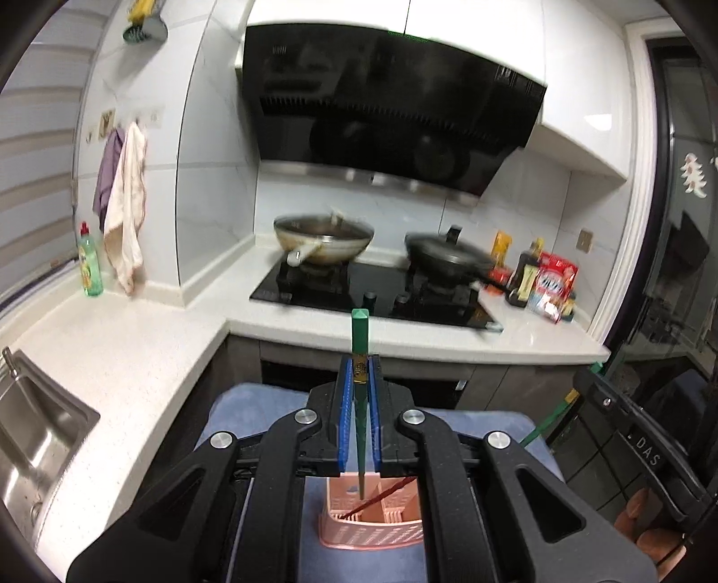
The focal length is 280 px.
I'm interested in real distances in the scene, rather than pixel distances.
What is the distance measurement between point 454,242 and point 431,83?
50.1 centimetres

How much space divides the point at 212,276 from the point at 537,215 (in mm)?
1396

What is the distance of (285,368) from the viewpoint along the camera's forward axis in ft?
2.317

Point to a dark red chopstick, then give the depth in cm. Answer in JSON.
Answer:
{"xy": [382, 496], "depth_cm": 23.9}

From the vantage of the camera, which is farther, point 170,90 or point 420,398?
point 420,398

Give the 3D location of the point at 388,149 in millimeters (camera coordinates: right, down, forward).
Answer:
(100, -501, 880)

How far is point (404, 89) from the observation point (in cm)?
61.0

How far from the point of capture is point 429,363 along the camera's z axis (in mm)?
696

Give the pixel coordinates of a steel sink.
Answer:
(36, 431)

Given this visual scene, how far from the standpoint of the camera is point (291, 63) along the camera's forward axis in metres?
0.554

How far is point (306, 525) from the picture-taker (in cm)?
27.9

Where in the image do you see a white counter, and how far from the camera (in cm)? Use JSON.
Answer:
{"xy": [135, 359], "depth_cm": 41.1}

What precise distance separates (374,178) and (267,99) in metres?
0.497

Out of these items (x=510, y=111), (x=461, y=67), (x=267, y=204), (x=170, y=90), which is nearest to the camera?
(x=170, y=90)

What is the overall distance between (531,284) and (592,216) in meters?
0.490

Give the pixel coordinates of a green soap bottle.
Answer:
[90,265]

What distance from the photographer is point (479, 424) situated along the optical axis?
51.2 cm

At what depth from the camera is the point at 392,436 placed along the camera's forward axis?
0.242ft

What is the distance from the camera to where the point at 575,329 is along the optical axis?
0.884m

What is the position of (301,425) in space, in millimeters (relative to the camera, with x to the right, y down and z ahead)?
(-18, 40, 74)

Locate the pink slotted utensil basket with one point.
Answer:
[373,534]

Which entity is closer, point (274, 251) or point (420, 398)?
point (420, 398)

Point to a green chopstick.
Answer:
(359, 332)
